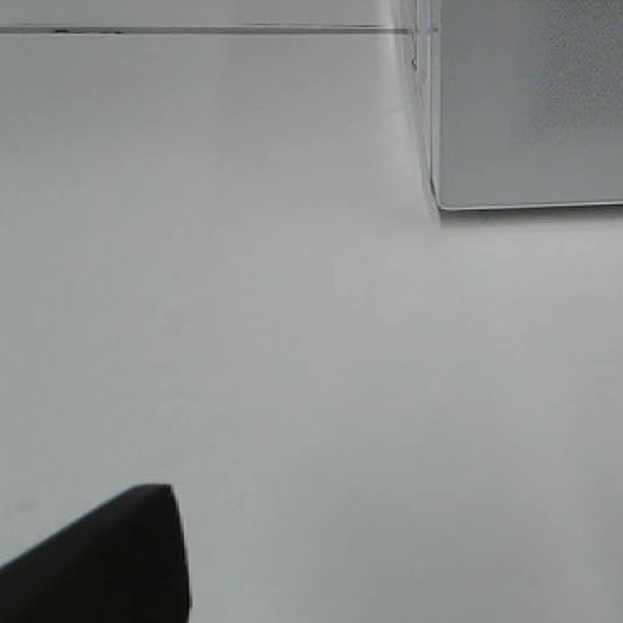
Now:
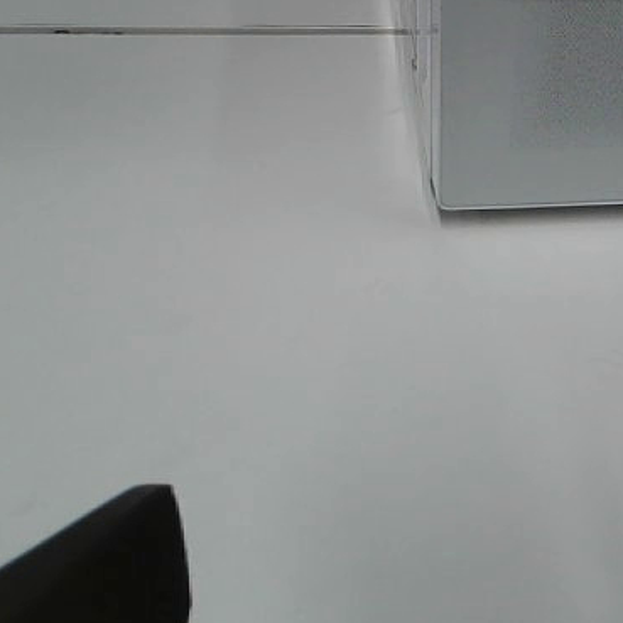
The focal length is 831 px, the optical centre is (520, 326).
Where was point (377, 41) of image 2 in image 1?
[377, 40]
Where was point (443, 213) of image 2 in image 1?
[443, 213]
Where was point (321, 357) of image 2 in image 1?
[321, 357]
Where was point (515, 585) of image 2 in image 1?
[515, 585]
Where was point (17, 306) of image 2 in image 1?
[17, 306]
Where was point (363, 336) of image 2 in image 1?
[363, 337]
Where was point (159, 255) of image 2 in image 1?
[159, 255]
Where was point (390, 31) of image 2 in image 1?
[390, 30]
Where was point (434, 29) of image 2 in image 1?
[434, 29]
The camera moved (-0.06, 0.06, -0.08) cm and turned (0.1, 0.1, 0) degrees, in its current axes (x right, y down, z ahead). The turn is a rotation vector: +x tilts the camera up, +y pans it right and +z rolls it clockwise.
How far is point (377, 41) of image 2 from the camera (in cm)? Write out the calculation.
In image 1: (377, 40)
Lens distortion: small
Corrected for the turn = (377, 40) rotated by (-0.1, -0.1, 0) degrees = (376, 42)
Parallax in x = 376 − 377 = -1 px, too small to triangulate
Depth ≈ 63.7 cm
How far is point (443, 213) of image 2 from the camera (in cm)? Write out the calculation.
In image 1: (443, 213)
Lens distortion: small
Corrected for the turn = (443, 213) rotated by (-0.1, -0.1, 0) degrees = (442, 214)
Parallax in x = 442 − 443 = -1 px, too small to triangulate
Depth ≈ 51.6 cm
